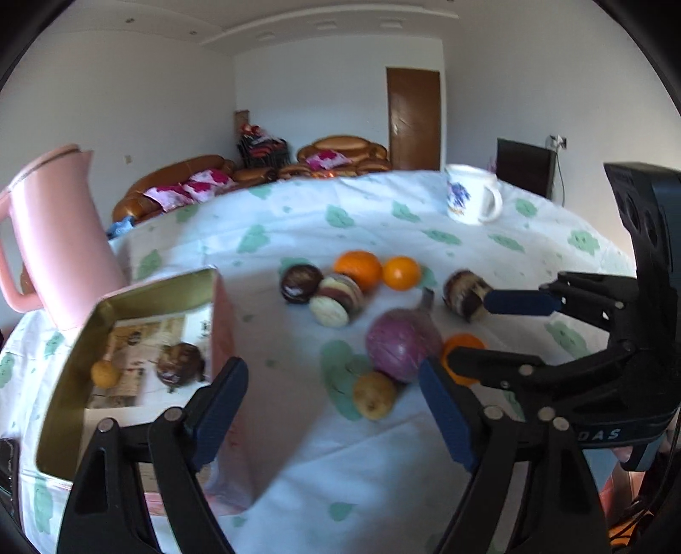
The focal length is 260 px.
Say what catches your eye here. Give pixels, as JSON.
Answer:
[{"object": "open tin", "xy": [63, 383]}]

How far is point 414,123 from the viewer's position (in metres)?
3.423

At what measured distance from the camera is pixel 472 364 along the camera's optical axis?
119 millimetres

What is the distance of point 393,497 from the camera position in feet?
0.335

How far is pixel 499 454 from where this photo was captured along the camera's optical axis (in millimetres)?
49

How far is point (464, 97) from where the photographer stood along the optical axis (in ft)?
8.026

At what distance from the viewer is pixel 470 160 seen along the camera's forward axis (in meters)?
2.785

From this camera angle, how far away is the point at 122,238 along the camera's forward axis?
0.333 metres

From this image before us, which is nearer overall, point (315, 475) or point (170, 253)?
point (315, 475)

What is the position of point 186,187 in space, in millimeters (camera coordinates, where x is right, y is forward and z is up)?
(-1494, 2191, 1055)

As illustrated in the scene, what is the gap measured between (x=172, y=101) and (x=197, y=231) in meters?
3.476

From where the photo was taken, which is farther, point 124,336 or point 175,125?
point 175,125

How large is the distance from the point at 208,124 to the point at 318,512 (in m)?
4.318

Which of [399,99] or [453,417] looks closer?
[453,417]

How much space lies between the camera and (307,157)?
3.520 m

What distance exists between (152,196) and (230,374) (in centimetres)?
261.5

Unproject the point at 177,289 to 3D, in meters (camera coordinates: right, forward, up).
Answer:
(-0.154, 0.224, 0.002)

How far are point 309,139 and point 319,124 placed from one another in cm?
32.2
